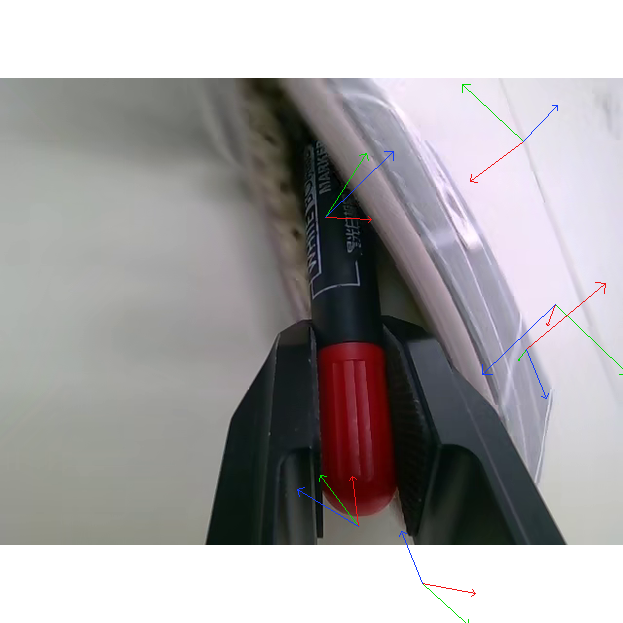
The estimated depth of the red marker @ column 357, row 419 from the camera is 3 inches.
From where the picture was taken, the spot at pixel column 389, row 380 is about 3 inches away.
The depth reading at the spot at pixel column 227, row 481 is 2 inches.
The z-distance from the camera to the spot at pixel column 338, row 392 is 3 inches.
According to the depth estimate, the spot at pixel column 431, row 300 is 3 inches from the camera.
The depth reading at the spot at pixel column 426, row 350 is 3 inches.
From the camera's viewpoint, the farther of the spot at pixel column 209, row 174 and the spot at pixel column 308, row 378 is the spot at pixel column 209, row 174.
